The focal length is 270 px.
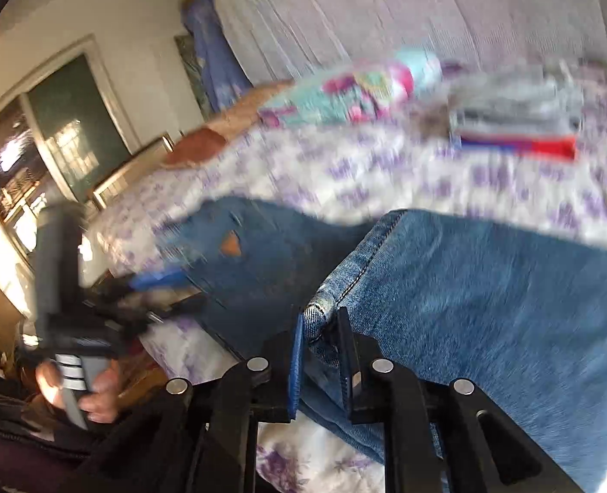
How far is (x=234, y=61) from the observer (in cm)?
114.0

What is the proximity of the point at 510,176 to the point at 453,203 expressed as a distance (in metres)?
0.100

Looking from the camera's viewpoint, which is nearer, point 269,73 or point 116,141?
point 269,73

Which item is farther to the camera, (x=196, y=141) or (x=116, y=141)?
(x=116, y=141)

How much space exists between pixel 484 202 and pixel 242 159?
1.668 ft

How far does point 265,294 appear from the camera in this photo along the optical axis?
0.211 meters

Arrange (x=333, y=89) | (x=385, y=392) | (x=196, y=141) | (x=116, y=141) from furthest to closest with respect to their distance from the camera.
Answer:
(x=116, y=141) > (x=196, y=141) > (x=333, y=89) > (x=385, y=392)

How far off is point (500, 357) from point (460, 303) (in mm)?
42

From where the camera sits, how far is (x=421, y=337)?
129mm

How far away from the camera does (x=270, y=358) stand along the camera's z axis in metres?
0.083

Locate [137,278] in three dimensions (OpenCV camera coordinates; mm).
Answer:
(-164, 31, 224)

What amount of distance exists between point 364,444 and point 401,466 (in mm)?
101

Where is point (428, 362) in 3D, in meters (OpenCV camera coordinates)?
(0.065, 0.062, 0.120)

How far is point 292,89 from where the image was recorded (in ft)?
2.198

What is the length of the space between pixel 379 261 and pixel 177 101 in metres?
1.829

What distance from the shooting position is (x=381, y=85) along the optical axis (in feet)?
1.521

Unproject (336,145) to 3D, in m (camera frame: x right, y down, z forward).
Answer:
(0.057, -0.179, 0.444)

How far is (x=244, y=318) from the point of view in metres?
0.194

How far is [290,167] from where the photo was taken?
445 mm

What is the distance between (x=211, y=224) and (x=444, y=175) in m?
0.292

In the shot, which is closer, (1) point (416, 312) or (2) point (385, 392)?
(2) point (385, 392)

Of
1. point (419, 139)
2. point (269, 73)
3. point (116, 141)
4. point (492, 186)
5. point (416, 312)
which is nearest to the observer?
point (416, 312)

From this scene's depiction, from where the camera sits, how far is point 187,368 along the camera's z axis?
0.217 m
